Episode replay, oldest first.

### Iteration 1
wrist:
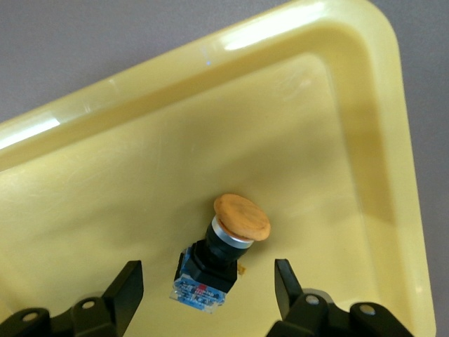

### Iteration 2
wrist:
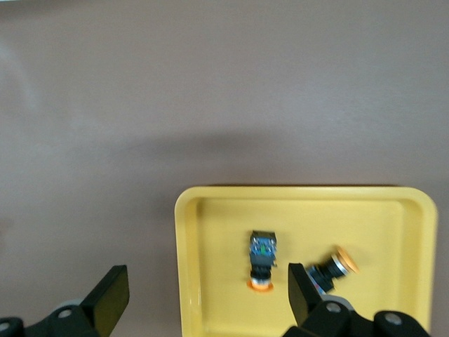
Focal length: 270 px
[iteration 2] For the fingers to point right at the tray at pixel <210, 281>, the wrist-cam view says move down.
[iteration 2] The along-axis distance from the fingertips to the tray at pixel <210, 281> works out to twenty-four centimetres.
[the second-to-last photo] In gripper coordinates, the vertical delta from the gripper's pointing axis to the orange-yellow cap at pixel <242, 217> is three centimetres up.
